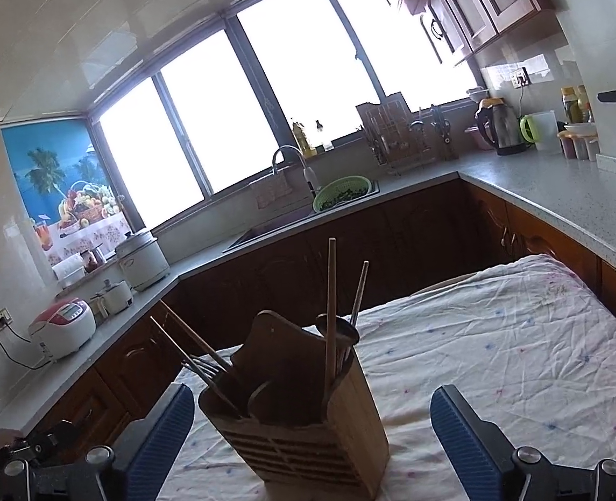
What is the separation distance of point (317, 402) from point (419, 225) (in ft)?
3.91

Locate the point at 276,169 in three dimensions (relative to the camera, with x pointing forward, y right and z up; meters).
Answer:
(1.944, -0.188, 0.488)

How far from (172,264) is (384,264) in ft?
4.98

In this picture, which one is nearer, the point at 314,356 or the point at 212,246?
the point at 314,356

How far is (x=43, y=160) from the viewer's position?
1.65m

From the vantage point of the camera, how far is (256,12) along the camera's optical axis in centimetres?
182.7

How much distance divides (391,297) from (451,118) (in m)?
1.00

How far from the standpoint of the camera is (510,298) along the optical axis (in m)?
0.44

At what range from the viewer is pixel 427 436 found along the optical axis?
0.29 m

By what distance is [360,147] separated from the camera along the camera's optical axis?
1.80 metres

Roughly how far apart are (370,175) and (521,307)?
4.931 ft

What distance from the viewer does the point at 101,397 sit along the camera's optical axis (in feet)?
3.14

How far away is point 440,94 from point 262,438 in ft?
6.87

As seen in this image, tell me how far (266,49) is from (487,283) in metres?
2.07

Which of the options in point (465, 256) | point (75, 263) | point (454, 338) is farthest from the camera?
point (75, 263)

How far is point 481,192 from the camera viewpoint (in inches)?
40.57

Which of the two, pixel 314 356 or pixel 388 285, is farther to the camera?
pixel 388 285

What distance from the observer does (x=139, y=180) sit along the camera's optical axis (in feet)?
7.67

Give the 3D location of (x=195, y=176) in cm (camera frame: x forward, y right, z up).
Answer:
(225.5, -80.5, 54.4)

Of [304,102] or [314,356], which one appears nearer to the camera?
[314,356]

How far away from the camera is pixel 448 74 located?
173.3cm

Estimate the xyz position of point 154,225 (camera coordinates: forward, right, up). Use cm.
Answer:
(241.6, -120.6, 22.1)

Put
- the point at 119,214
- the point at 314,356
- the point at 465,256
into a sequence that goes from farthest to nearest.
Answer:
the point at 119,214 > the point at 465,256 > the point at 314,356
